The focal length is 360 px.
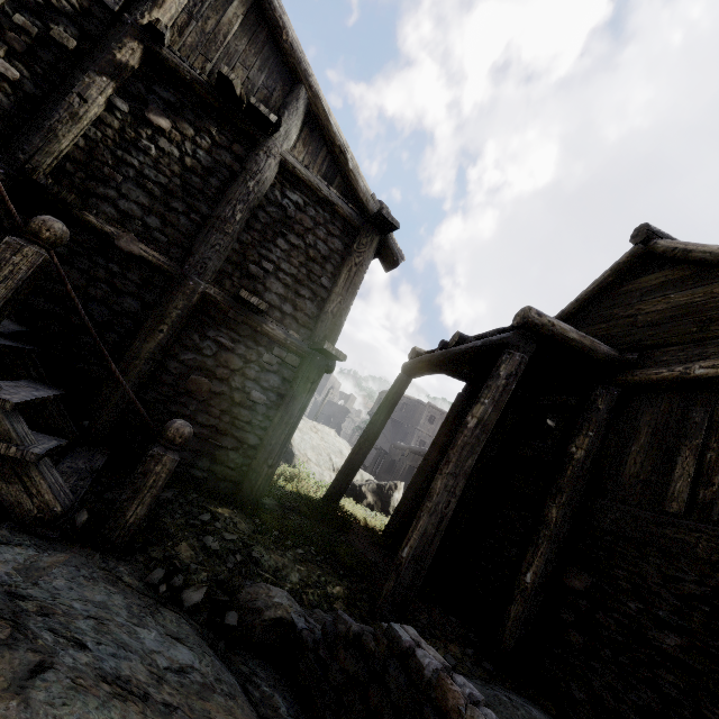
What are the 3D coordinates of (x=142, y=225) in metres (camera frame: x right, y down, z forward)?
(-3.28, -2.02, 5.42)

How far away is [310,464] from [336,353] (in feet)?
30.0

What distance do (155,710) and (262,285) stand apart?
542 centimetres

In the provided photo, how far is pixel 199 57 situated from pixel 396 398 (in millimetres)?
8215

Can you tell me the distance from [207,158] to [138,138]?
3.18 feet

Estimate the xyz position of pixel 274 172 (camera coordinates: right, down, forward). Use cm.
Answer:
(-152, -335, 645)

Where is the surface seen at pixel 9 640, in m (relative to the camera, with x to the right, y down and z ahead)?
(-1.89, 1.52, 1.94)

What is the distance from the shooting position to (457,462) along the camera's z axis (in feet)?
18.0

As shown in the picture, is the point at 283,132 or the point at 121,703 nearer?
the point at 121,703

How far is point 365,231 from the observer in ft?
23.9

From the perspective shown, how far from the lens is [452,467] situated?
17.9ft

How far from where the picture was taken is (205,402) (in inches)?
228

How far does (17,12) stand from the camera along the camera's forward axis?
15.6 ft

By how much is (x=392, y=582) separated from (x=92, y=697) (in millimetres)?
3897

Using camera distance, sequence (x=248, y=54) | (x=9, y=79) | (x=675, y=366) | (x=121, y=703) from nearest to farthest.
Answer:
1. (x=121, y=703)
2. (x=9, y=79)
3. (x=675, y=366)
4. (x=248, y=54)

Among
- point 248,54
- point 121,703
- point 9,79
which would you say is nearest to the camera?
point 121,703

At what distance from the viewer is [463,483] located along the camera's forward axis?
5.43 m

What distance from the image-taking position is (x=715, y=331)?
5.64 m

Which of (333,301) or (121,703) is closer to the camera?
(121,703)

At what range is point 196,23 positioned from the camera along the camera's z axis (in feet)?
19.4

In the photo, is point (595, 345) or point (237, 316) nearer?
point (237, 316)

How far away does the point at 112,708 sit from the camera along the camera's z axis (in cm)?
187

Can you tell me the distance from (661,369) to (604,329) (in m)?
1.83
